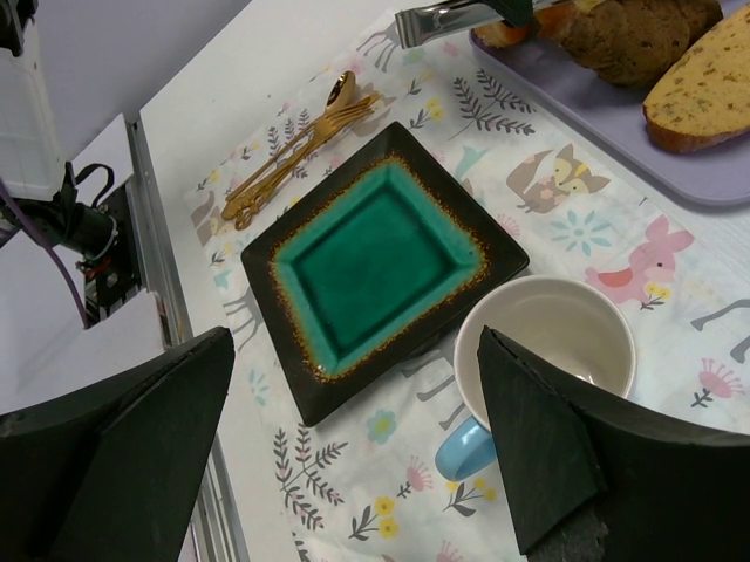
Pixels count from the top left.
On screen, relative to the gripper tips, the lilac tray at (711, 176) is higher.
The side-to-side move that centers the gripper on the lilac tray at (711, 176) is 22.6 centimeters to the right.
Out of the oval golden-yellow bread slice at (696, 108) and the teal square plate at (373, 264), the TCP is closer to the teal square plate.
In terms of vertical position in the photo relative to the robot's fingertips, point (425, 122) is further up.
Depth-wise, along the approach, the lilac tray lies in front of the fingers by 16.5 centimeters.
